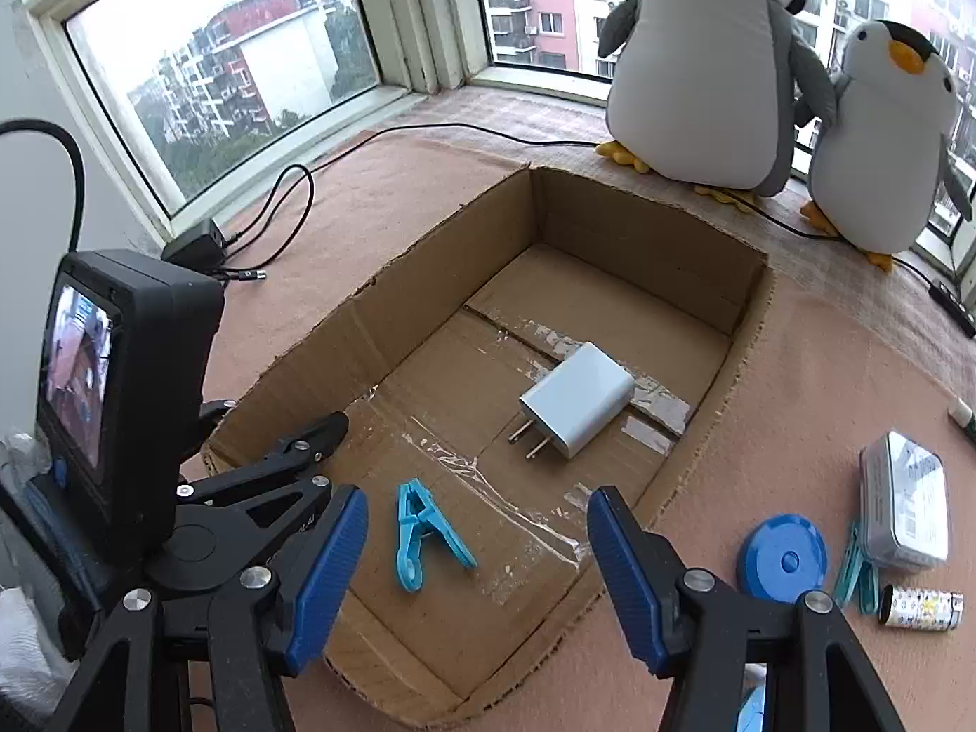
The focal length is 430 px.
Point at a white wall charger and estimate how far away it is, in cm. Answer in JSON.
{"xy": [575, 410], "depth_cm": 19.8}
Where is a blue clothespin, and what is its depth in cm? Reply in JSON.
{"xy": [409, 541], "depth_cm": 18.0}
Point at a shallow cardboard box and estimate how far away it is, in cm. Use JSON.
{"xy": [621, 238], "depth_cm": 25.0}
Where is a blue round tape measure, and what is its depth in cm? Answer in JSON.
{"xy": [782, 558], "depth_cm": 15.4}
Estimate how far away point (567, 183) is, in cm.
24.8
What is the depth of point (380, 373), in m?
0.252
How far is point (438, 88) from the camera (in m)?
0.525
